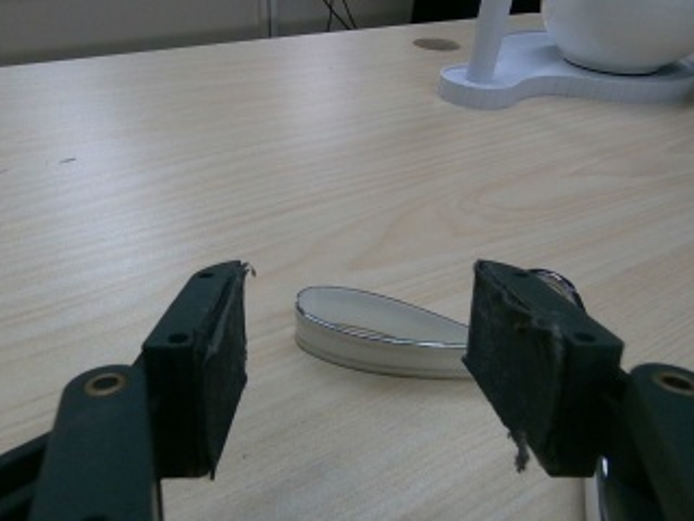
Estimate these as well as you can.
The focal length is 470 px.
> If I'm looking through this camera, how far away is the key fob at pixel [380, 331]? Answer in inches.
5.8 in
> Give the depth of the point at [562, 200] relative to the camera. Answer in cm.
25.0 cm
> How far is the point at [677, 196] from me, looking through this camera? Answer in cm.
26.3 cm
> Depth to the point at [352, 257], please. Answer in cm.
20.2 cm
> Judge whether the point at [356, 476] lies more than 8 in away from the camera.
no
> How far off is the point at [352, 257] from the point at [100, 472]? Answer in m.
0.156 m
